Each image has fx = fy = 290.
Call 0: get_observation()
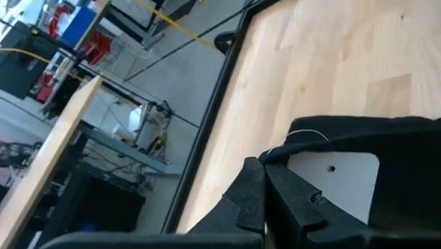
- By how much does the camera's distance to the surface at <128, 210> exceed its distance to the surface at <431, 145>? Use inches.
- 85.9 inches
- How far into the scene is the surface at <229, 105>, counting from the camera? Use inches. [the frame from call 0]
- 23.1 inches
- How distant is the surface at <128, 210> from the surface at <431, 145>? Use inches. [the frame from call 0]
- 97.4 inches
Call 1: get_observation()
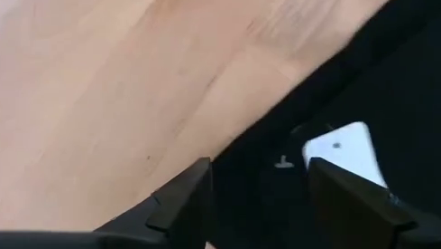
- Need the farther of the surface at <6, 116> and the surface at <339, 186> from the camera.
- the surface at <6, 116>
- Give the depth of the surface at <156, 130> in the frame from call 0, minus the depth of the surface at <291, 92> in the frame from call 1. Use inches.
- 106.5 inches
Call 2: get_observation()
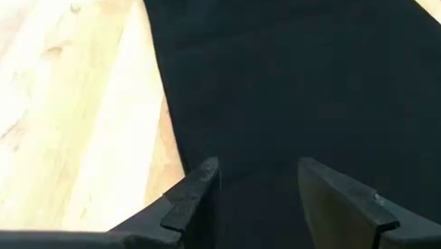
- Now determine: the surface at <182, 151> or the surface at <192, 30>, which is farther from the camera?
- the surface at <192, 30>
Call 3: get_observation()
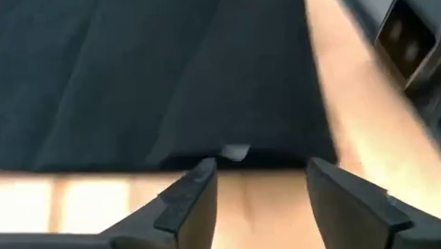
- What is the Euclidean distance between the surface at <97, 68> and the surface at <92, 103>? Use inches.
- 1.4 inches
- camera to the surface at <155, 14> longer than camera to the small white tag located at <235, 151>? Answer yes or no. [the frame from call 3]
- yes
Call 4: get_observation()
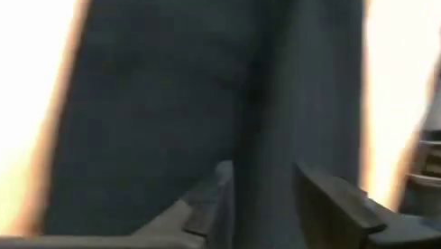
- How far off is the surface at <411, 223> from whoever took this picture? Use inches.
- 2.3 inches
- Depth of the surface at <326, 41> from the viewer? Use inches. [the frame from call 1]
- 6.2 inches
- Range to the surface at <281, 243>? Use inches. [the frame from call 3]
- 6.3 inches
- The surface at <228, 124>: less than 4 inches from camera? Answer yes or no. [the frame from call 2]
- no
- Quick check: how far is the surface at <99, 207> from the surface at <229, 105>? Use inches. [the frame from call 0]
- 82.5 inches
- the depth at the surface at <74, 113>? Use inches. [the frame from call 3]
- 8.9 inches
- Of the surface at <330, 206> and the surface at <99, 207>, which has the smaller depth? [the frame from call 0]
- the surface at <330, 206>
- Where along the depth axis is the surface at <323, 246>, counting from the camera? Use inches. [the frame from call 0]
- 1.9 inches
